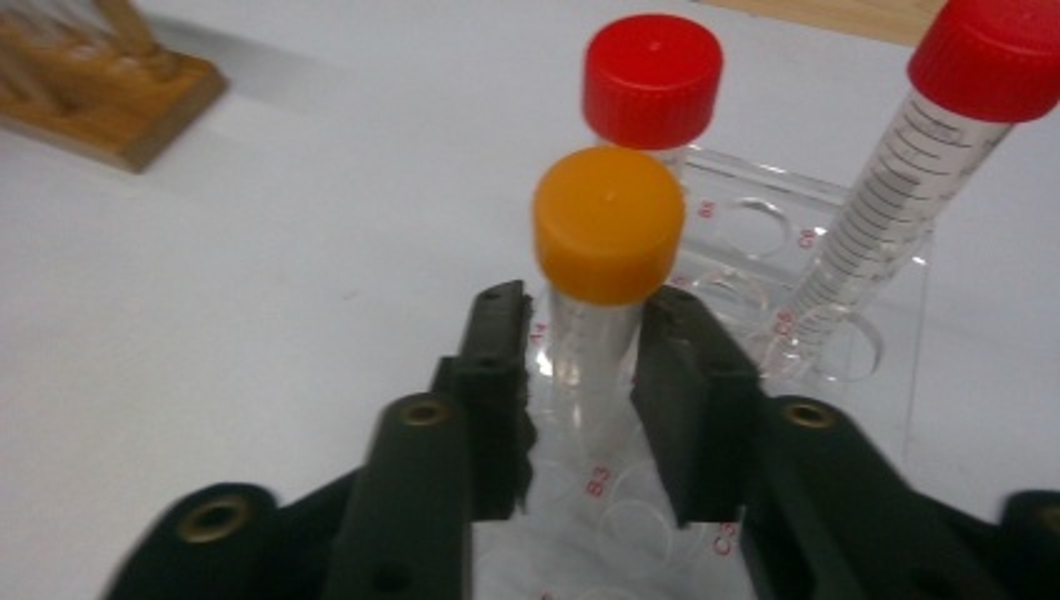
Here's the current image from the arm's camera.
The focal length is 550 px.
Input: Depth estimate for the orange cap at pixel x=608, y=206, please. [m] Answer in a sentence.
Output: The orange cap at pixel x=608, y=206 lies at roughly 0.06 meters from the camera.
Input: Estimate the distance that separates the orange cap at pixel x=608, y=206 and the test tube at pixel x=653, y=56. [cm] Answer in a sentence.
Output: Going straight from the orange cap at pixel x=608, y=206 to the test tube at pixel x=653, y=56 covers 3 centimeters.
